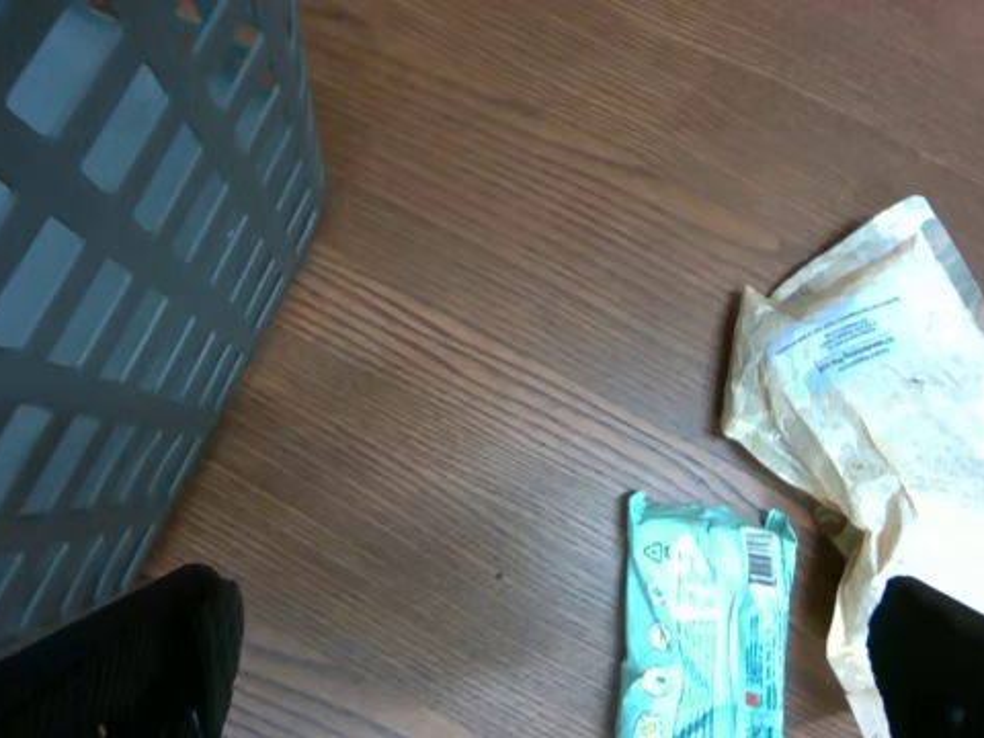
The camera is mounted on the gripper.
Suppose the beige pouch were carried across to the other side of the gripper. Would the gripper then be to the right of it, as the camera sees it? Yes
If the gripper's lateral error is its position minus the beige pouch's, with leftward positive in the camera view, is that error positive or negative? Positive
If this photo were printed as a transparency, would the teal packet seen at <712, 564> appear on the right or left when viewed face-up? Right
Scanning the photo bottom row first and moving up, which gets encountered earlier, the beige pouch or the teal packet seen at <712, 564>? The teal packet
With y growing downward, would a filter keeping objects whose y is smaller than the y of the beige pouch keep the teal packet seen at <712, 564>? No
